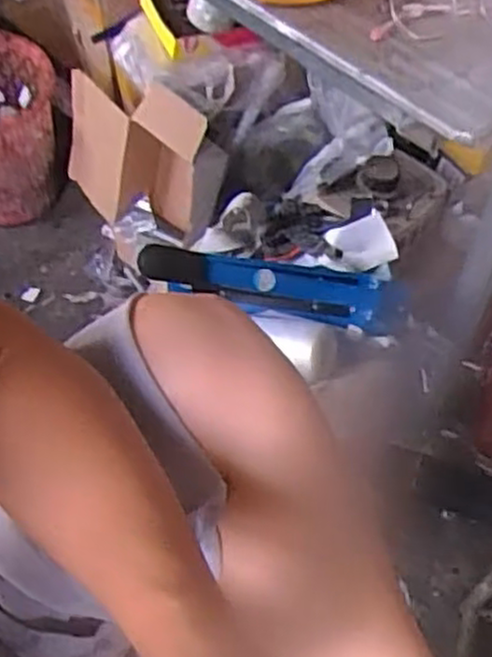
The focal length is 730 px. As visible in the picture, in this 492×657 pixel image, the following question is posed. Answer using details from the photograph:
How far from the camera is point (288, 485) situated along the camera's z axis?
417 mm

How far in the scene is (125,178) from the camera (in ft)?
4.334

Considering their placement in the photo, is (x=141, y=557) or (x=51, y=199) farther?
(x=51, y=199)

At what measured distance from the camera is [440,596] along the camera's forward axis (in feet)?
3.560

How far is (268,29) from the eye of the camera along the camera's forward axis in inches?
23.50

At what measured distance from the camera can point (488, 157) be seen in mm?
1300

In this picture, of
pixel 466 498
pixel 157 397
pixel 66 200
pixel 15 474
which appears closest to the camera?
pixel 15 474

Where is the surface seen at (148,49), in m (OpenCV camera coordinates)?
(-0.155, -0.444, 1.295)

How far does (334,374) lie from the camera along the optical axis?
855 mm

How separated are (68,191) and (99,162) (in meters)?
0.108

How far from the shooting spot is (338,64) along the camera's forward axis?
0.558 meters

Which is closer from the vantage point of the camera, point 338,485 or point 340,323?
point 338,485

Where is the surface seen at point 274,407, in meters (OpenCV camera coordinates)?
(0.017, 0.047, 0.419)

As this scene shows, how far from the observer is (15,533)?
0.418 metres

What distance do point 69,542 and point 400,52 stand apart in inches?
16.25

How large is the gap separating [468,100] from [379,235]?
1.357 ft

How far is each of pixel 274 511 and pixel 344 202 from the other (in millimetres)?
863

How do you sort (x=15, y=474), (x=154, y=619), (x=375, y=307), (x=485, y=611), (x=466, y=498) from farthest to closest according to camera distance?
(x=466, y=498) > (x=485, y=611) > (x=375, y=307) > (x=15, y=474) > (x=154, y=619)

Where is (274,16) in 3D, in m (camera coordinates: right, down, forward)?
(0.022, -0.223, 0.577)

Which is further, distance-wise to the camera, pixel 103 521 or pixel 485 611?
pixel 485 611

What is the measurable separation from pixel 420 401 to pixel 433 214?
30.8cm

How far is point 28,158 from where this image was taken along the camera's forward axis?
56.23 inches

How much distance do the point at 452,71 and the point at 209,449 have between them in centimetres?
32.6
